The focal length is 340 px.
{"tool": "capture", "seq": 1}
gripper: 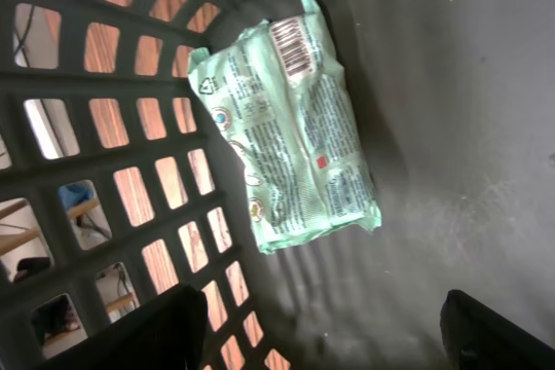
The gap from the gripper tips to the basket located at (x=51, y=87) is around 4.7 in.
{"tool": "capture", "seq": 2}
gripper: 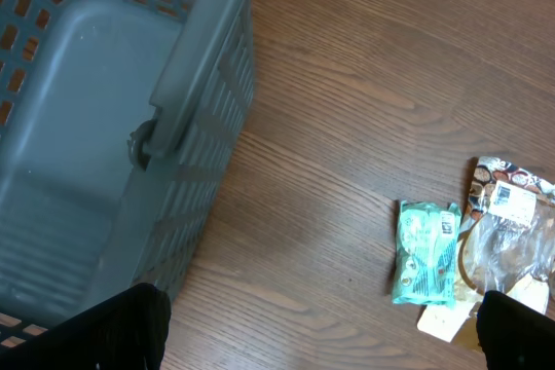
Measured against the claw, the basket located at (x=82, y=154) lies left.
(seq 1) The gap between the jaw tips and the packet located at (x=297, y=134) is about 3.9 in.
